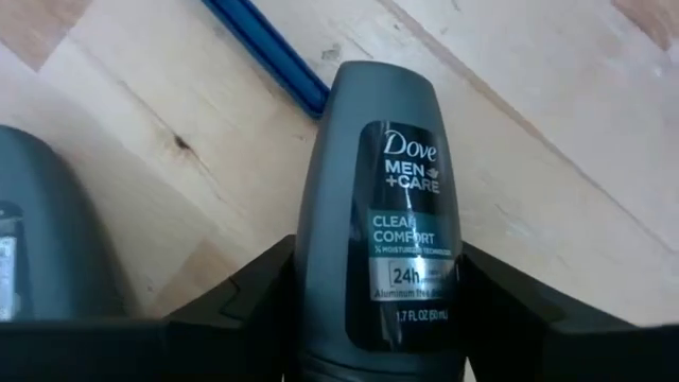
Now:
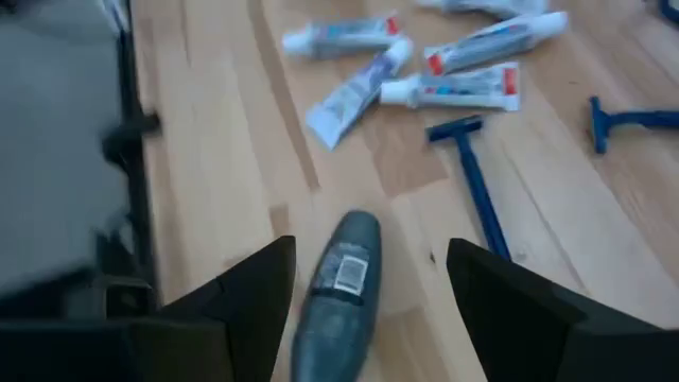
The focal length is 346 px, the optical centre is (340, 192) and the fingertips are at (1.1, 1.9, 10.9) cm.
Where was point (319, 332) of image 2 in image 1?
out of view
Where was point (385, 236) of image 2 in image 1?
[65, 142]
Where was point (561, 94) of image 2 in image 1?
out of view
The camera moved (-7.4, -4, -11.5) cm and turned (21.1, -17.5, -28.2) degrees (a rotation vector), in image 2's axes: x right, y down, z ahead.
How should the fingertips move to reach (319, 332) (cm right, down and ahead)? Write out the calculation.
Same point in image 1: out of view, so can't triangulate
Depth by eye ≈ 18.3 cm
Right of the camera = (x − centre x) × depth / focal length = (319 − 340) × 18.3 / 346 = -1.1 cm
Down from the camera = (y − centre y) × depth / focal length = (332 − 192) × 18.3 / 346 = 7.4 cm
Offset = (right, down, depth) − fingertips = (-1.1, 7.4, 18.3) − (1.1, 1.9, 10.9) = (-2.2, 5.5, 7.4) cm
Between the fingers? no
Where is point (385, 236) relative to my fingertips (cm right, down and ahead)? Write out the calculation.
Same point in image 1: (65, 142)
Lens distortion: small
With the camera's turn undone = (65, 142) rotated by (-21.1, 17.5, 28.2) degrees = (227, 185)
Shift in x = 227 − 385 = -158 px
Pixels from centre = 227 − 340 = -113 px
Depth = (focal length × move right − pixels from centre × move ahead) / shift = (346 × (-7.4) − (-113) × (-11.5)) / (-158) = (-2560.4 − 1299.5) / (-158) = -3859.9 / (-158) = 24.4 cm
Right of the camera = (x − centre x) × depth / focal length = (385 − 340) × 24.4 / 346 = 3.2 cm
Down from the camera = (y − centre y) × depth / focal length = (236 − 192) × 24.4 / 346 = 3.1 cm
Offset = (right, down, depth) − fingertips = (3.2, 3.1, 24.4) − (1.1, 1.9, 10.9) = (2.1, 1.2, 13.5) cm
Between the fingers? no
